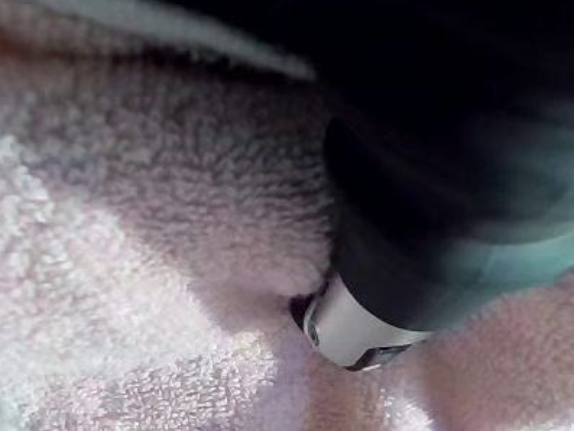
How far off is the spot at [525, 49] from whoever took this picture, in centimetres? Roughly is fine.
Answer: approx. 5 cm
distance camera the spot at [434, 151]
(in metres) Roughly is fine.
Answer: approx. 0.06 m
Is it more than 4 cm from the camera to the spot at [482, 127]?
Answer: yes
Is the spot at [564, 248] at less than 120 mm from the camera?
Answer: yes
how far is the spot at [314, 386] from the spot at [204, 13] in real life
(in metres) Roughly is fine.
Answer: approx. 0.08 m
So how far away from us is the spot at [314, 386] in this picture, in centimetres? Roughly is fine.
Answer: approx. 10 cm
